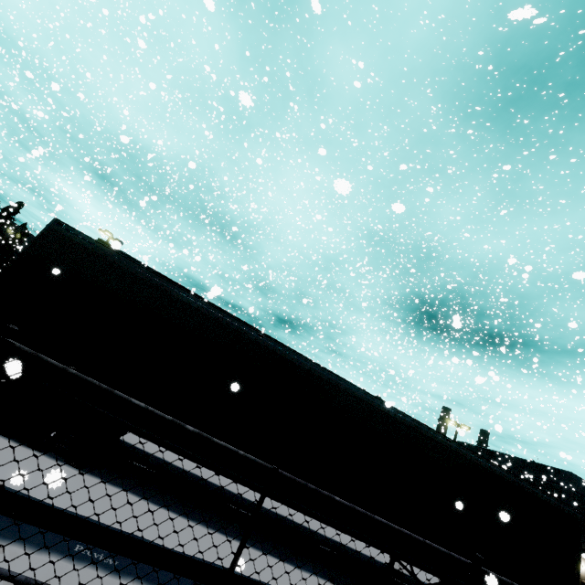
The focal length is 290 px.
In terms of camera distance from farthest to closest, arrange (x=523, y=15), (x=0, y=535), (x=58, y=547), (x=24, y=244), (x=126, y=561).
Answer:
(x=24, y=244)
(x=126, y=561)
(x=58, y=547)
(x=0, y=535)
(x=523, y=15)

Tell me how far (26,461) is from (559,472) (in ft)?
230

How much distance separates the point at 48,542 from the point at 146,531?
1.22m

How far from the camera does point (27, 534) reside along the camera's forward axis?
3955 mm

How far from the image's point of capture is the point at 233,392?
623 centimetres

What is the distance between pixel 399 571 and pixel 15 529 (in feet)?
32.8

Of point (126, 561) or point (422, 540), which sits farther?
point (126, 561)

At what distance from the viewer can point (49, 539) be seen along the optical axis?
13.3 feet

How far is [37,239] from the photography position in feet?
19.3

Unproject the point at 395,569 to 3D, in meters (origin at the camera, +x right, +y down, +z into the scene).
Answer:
(3.08, 8.31, 8.77)

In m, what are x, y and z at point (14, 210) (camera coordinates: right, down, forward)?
(-69.70, -20.49, 73.25)

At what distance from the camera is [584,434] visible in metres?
16.2

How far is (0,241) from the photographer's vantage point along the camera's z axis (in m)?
68.7

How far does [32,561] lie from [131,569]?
1.30 m

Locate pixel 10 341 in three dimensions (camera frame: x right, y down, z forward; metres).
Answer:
(-1.79, 0.31, 1.86)

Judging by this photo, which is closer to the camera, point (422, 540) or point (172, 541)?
point (422, 540)

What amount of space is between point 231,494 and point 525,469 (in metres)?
67.6

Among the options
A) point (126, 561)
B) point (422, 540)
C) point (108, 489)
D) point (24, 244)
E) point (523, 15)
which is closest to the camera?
point (523, 15)

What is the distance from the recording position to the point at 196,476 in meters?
7.82

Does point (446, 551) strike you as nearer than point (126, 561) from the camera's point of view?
Yes

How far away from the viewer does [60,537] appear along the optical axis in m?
4.20

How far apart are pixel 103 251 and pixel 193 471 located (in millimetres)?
6276

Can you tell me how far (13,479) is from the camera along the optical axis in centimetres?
345
